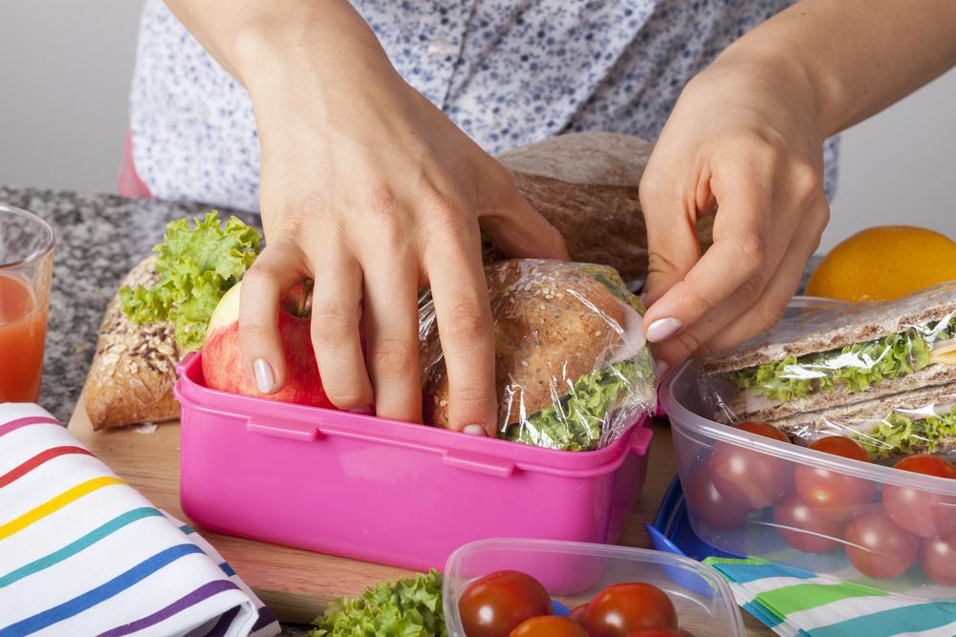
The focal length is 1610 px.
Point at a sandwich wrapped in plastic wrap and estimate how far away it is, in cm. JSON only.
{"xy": [554, 354], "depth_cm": 61.6}
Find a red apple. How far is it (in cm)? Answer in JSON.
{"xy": [293, 348], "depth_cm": 62.0}
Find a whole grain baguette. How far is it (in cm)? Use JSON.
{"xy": [593, 196], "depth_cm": 77.8}
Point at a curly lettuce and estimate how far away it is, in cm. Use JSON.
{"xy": [587, 408], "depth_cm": 60.8}
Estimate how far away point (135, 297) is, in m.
0.725
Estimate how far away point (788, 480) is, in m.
0.629
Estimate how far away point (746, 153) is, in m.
0.650
